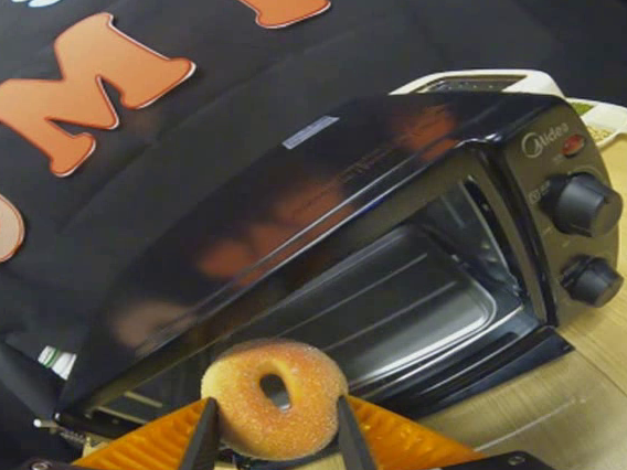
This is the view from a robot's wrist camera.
**Am I right that the sugared doughnut is wider than 20 mm?**
yes

**depth from camera for the black toaster oven**
286 mm.

**Camera-to-sugared doughnut range?**
I'd estimate 129 mm.

